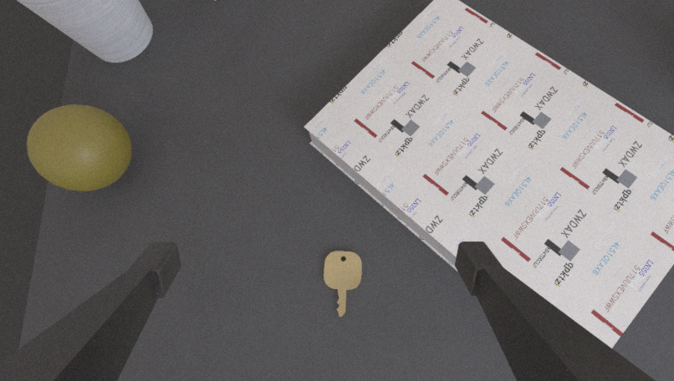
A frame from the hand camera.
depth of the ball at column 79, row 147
25.2 cm
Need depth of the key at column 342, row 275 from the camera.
26.8 cm
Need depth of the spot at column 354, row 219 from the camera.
28.3 cm
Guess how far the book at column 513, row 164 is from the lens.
25.4 cm
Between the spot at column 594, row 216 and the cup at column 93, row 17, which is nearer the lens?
the spot at column 594, row 216
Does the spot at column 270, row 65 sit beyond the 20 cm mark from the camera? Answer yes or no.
yes
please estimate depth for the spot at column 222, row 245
28.5 cm
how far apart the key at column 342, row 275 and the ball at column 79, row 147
20.7 cm
